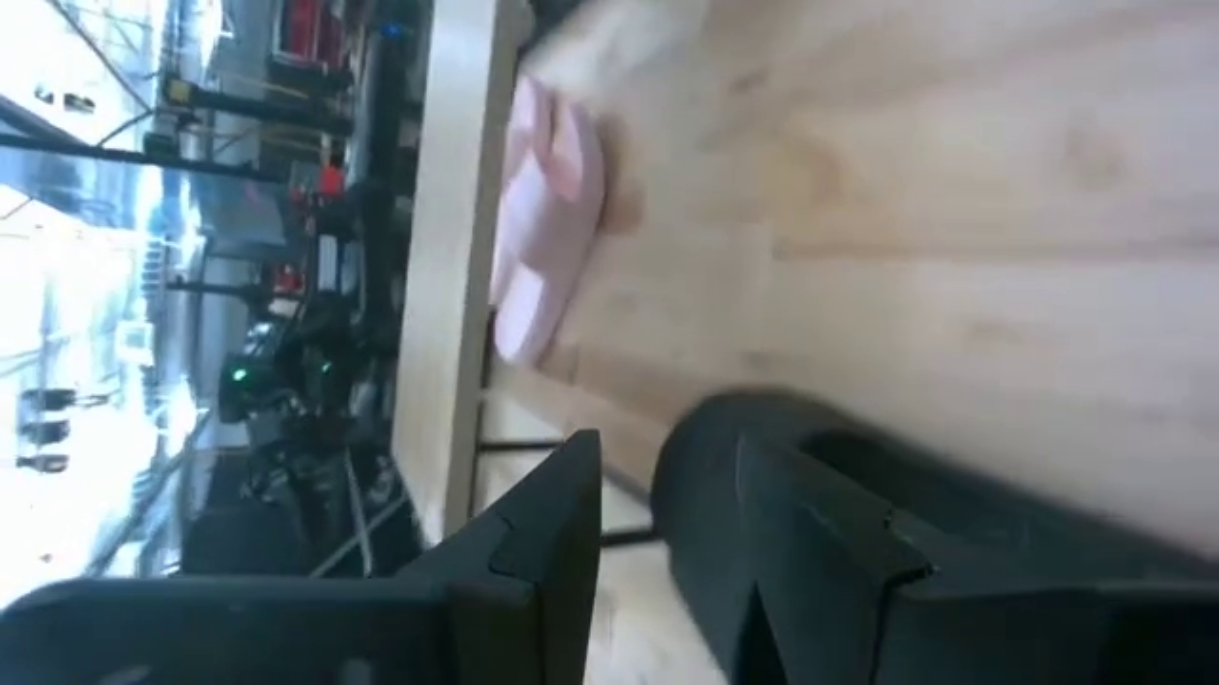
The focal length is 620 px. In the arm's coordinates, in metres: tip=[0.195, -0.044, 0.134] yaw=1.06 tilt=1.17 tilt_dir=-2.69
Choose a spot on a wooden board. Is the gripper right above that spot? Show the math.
Wooden board: pixel (907, 240)
Going straight down, the gripper lands at: (1118, 457)
Error right in the picture ≈ -0.061 m
Error up in the picture ≈ 0.088 m
Picture right, in the arm's axes = (cos(yaw), sin(yaw)) = (cos(1.06), sin(1.06)) = (0.489, 0.872)
Picture up, in the arm's axes = (-sin(yaw), cos(yaw)) = (-0.872, 0.489)
Move = error right · picture right + error up · picture up = -0.061 · (0.489, 0.872) + 0.088 · (-0.872, 0.489) = (-0.107, -0.010) m
New position = tip + move = (0.195, -0.044) + (-0.107, -0.010) = (0.088, -0.054) m
Distance to move = √((-0.107)² + (-0.010)²) = 0.107 m
Lined up (within 0.02 m)? 0.107 ≥ 0.02, so no
